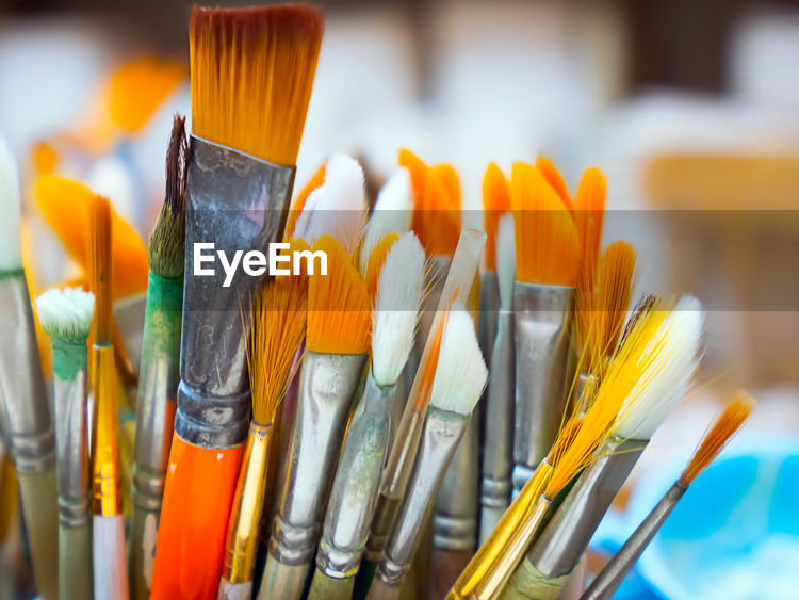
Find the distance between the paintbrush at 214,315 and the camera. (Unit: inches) 10.1
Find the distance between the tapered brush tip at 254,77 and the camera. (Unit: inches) 9.8
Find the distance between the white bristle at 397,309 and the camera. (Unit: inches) 9.8
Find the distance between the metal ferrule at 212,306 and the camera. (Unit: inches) 10.1
